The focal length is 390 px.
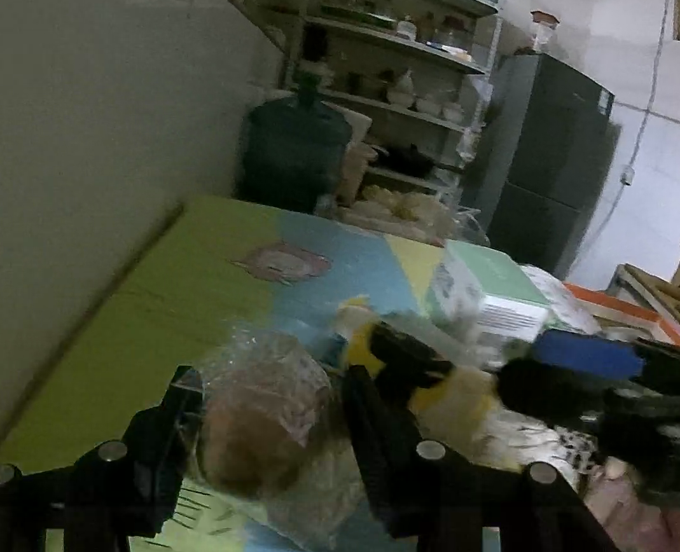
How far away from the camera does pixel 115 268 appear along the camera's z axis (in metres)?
0.266

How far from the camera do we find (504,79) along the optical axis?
6.229 feet

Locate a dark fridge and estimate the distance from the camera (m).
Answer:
(551,161), 1.809 m

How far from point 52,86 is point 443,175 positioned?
218.1cm

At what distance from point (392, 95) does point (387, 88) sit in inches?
2.79

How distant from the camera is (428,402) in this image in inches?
7.51

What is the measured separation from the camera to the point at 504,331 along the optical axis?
26.3cm

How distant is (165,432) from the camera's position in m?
0.076

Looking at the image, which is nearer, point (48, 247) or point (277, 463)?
point (277, 463)

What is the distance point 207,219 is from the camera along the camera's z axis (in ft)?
1.296

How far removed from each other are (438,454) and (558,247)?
7.937 ft

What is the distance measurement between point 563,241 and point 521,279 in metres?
2.183

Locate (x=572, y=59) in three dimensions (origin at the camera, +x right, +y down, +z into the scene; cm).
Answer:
(165.7, -142.4, 200.7)

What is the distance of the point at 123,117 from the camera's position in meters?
0.226

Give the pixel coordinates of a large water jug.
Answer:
[294,149]

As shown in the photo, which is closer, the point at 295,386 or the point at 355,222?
the point at 295,386

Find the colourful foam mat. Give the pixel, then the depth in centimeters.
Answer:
(176,289), 27.2 centimeters

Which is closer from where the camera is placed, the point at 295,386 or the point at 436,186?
the point at 295,386

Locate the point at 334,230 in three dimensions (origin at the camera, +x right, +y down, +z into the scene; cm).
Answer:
(-0.6, -5.2, 44.9)

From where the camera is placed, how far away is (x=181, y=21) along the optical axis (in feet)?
0.921
